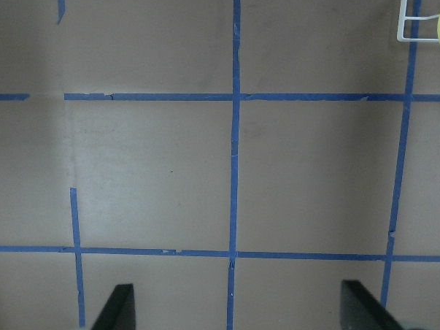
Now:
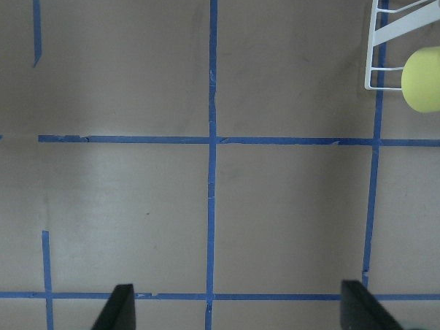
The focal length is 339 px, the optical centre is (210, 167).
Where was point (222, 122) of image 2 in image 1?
[246, 78]
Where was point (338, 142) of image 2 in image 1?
[367, 98]
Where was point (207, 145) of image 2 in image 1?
[230, 102]
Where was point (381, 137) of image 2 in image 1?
[414, 92]
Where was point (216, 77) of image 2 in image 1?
[240, 31]
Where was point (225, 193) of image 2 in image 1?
[249, 151]
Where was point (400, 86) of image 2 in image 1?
[436, 36]
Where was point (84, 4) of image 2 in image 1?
out of view
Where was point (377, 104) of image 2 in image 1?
[410, 57]
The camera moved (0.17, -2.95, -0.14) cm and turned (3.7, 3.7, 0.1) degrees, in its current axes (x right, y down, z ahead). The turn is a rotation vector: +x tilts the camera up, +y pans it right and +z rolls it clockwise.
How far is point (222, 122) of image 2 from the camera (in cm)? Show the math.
In image 1: (246, 78)
Lens distortion: small
Without the rotation = (246, 78) rotated by (-3.7, -3.7, -0.1) degrees = (223, 101)
Shift in y = 101 - 122 = -21 px
Pixels from centre = 101 - 167 = -66 px
Depth = (focal length * move down - pixels from centre * move ahead) / shift = (339 * (-2.95) - (-66) * (-0.14)) / (-21) = (-1000.05 - 9.24) / (-21) = -1009.29 / (-21) = 48.1 cm
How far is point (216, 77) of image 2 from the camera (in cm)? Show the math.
In image 1: (240, 31)
Lens distortion: small
Without the rotation = (240, 31) rotated by (-3.7, -3.7, -0.1) degrees = (217, 56)
Shift in y = 56 - 77 = -21 px
Pixels from centre = 56 - 167 = -111 px
Depth = (focal length * move down - pixels from centre * move ahead) / shift = (339 * (-2.95) - (-111) * (-0.14)) / (-21) = (-1000.05 - 15.54) / (-21) = -1015.59 / (-21) = 48.4 cm
